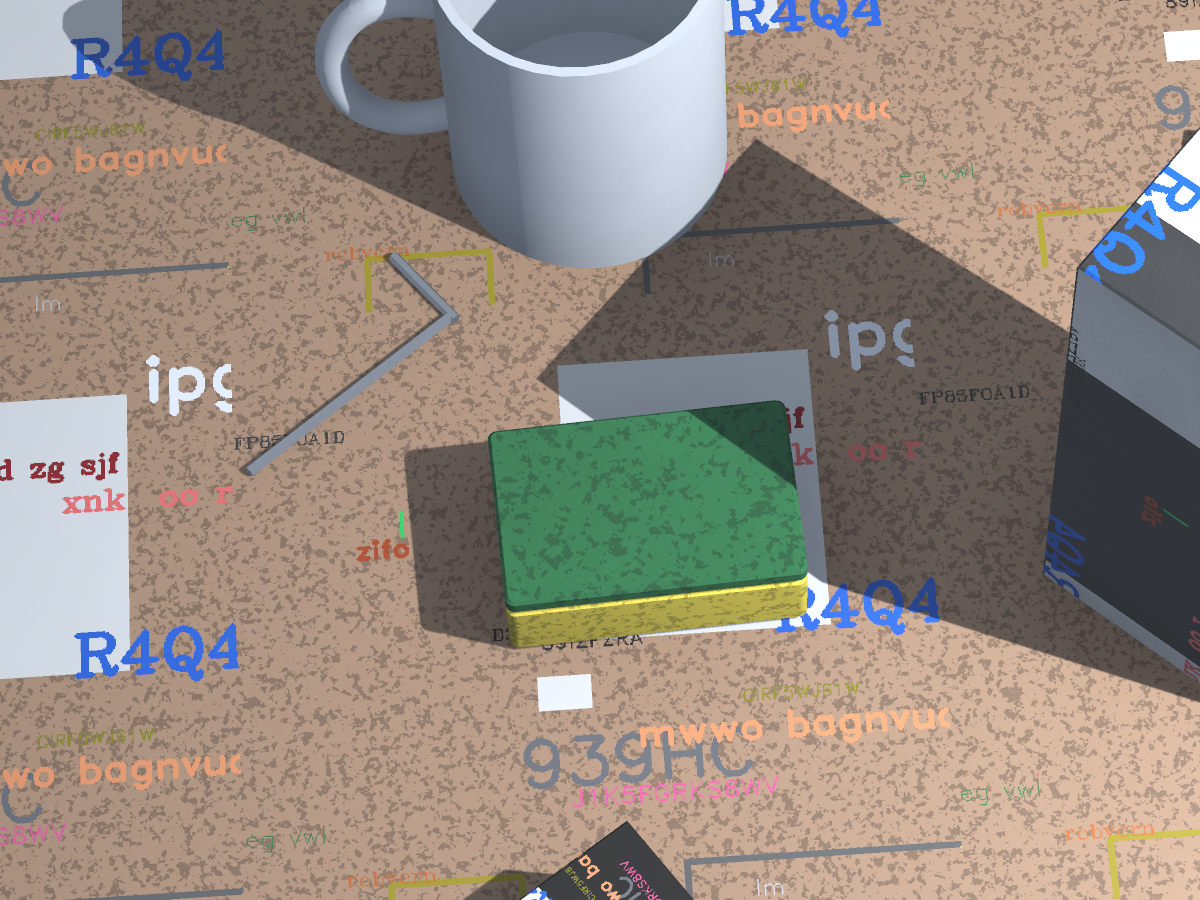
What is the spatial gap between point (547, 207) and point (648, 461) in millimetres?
88

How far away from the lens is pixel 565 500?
1370 millimetres

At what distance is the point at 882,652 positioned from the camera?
1.380 m

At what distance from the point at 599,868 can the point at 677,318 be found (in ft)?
0.663

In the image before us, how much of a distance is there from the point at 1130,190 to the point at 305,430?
261mm

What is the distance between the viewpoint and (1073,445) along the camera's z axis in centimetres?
130.8

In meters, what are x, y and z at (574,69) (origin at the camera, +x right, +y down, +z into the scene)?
(-0.007, -0.107, 1.343)

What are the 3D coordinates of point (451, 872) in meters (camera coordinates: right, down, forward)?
(-0.042, 0.120, 1.353)

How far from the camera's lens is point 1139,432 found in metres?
1.273

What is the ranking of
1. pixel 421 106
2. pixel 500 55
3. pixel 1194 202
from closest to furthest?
1. pixel 1194 202
2. pixel 500 55
3. pixel 421 106

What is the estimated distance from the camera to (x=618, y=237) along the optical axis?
142.6 cm

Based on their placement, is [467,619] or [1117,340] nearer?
[1117,340]

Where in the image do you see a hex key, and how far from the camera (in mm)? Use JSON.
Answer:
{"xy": [373, 374], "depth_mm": 1423}

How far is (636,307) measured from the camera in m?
1.434

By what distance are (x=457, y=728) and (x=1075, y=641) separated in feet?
0.593

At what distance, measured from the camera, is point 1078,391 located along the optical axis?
4.199 feet

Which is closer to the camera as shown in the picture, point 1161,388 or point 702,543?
point 1161,388

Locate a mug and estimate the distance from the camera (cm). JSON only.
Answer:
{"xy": [562, 128], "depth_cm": 136.8}

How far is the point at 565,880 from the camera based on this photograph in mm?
1303
